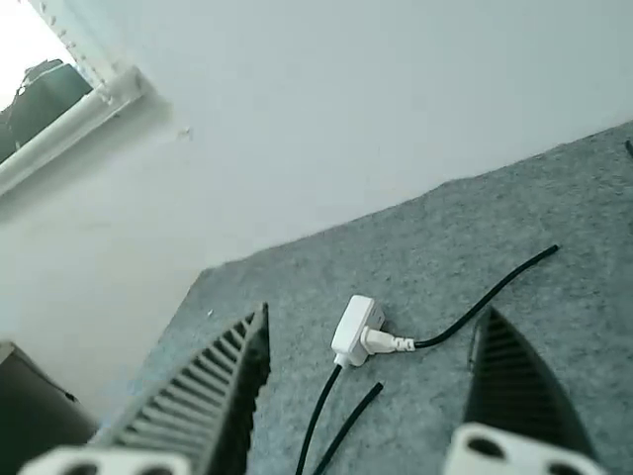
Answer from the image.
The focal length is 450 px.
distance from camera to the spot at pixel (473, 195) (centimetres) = 43.2
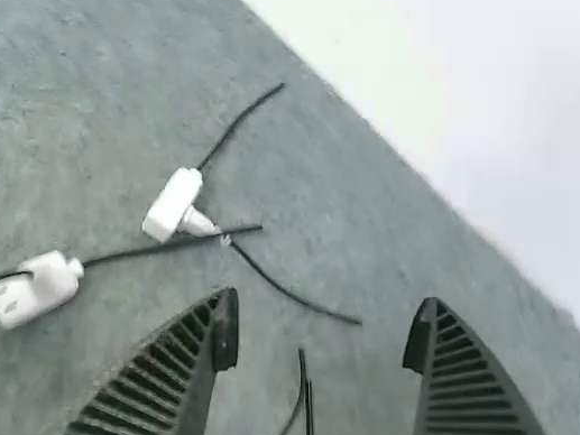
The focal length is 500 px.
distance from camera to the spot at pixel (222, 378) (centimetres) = 34.9
